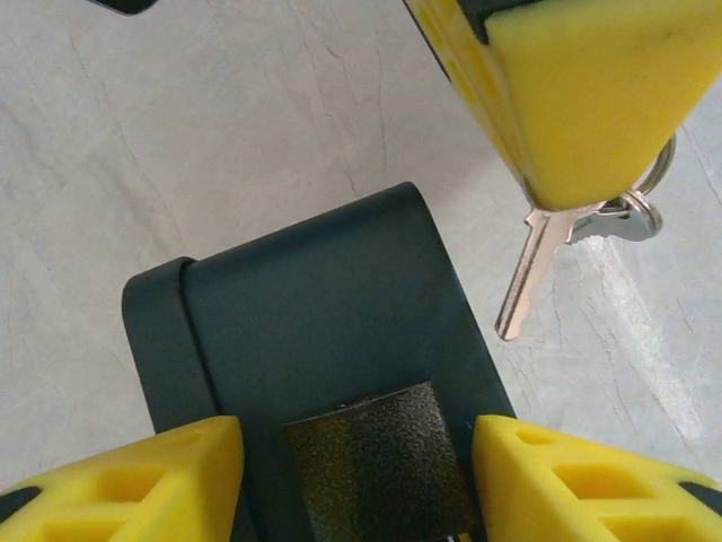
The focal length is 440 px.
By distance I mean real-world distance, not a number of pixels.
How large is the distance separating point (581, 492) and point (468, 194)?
17.6 centimetres

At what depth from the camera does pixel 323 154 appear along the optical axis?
9.42 inches

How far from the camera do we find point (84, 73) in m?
0.26

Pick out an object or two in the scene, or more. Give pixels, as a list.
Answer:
- ring [665, 164]

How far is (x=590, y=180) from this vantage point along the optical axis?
7.3 cm

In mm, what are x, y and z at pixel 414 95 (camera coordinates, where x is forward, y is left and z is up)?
(239, -32, 96)

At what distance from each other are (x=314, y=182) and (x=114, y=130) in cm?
12.3

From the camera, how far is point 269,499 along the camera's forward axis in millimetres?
98

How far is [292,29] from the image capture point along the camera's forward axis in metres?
0.25

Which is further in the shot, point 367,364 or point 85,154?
point 85,154

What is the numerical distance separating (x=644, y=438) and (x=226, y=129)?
264mm

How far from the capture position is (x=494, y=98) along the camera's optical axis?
0.224ft

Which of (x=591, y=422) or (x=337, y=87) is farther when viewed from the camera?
(x=337, y=87)

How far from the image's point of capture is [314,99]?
24.4cm

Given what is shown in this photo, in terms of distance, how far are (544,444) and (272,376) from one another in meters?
0.06

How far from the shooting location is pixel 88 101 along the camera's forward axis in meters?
0.26

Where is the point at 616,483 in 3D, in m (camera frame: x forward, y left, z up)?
(0.068, -0.041, -0.033)

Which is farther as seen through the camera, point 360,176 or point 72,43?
point 72,43
